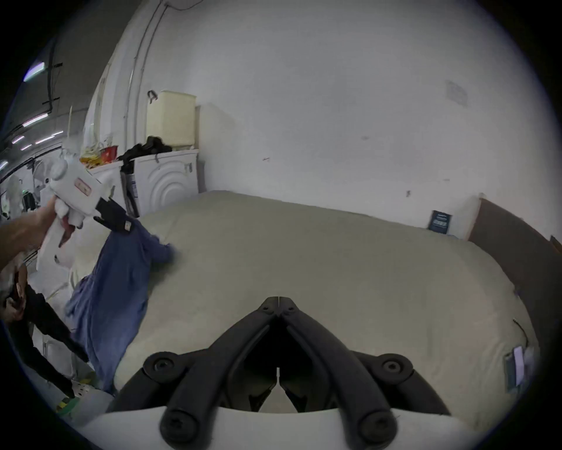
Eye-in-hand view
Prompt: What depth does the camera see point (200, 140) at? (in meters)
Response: 1.270 meters

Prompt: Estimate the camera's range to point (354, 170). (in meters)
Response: 0.921 meters

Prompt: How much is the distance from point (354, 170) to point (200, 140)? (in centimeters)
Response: 130.1 centimeters

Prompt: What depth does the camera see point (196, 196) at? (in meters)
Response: 1.108 meters

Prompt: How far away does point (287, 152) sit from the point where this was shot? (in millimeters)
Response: 1044 millimeters

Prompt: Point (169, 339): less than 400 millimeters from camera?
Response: Yes

